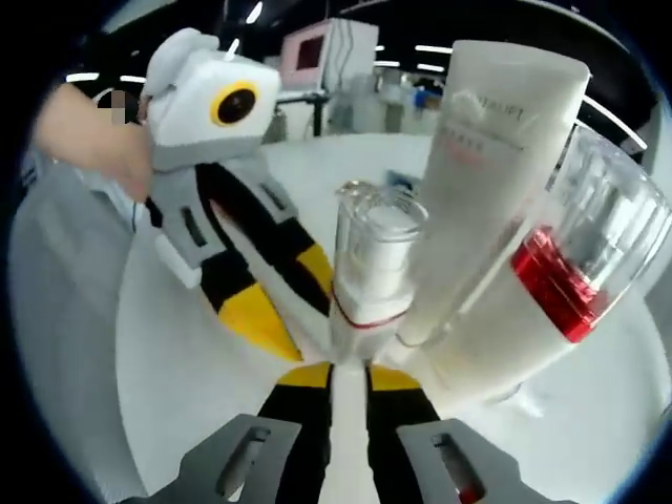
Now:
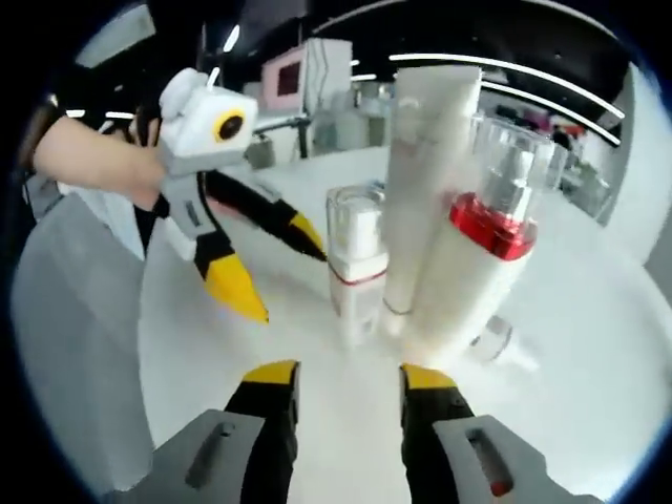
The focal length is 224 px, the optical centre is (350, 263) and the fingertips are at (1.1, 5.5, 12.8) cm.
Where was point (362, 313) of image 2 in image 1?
[367, 353]
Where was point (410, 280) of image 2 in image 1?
[434, 316]
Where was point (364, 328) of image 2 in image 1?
[368, 363]
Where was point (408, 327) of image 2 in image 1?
[421, 359]
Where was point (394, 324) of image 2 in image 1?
[401, 355]
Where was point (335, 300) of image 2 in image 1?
[336, 340]
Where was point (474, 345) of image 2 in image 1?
[494, 398]
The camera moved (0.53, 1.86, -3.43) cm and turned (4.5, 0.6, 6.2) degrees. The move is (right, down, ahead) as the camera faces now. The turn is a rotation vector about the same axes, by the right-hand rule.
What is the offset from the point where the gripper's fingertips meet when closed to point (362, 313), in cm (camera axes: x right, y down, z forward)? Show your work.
Match in image 1: (367, 353)
Lens distortion: small
With the camera's turn undone = (367, 353) rotated by (-4.5, -0.6, -6.2) degrees = (376, 372)
Parallax in y = 372 − 313 = 59 px
Pixels from centre = 372 − 263 = 109 px
Depth = (focal length × move down − pixels from centre × move ahead) ÷ parallax = (224 × 1.86 − 109 × (-3.43)) ÷ 59 = (416.64 − (-373.87)) ÷ 59 = 790.51 ÷ 59 = 13.4 cm
Right of the camera = (x − centre x) × depth ÷ focal length = (362 − 350) × 13.4 ÷ 224 = 0.7 cm
Down from the camera = (y − centre y) × depth ÷ focal length = (313 − 263) × 13.4 ÷ 224 = 3.0 cm
Offset = (right, down, depth) − fingertips = (0.7, 3.0, 13.4) − (1.1, 5.5, 12.8) = (-0.4, -2.5, 0.6) cm
Is that point where the fingertips would close? no
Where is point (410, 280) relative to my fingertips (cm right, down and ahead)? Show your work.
Match in image 1: (434, 316)
Lens distortion: small
With the camera's turn undone = (434, 316) rotated by (-4.5, -0.6, -6.2) degrees = (439, 325)
Parallax in y = 325 − 280 = 45 px
Pixels from centre = 325 − 263 = 62 px
Depth = (focal length × move down − pixels from centre × move ahead) ÷ parallax = (224 × 1.86 − 62 × (-3.43)) ÷ 45 = (416.64 − (-212.66)) ÷ 45 = 629.3 ÷ 45 = 14.0 cm
Right of the camera ≈ 3.9 cm
Down from the camera ≈ 1.1 cm
Offset = (right, down, depth) − fingertips = (3.9, 1.1, 14.0) − (1.1, 5.5, 12.8) = (2.8, -4.4, 1.2) cm
Is that point where the fingertips would close? no
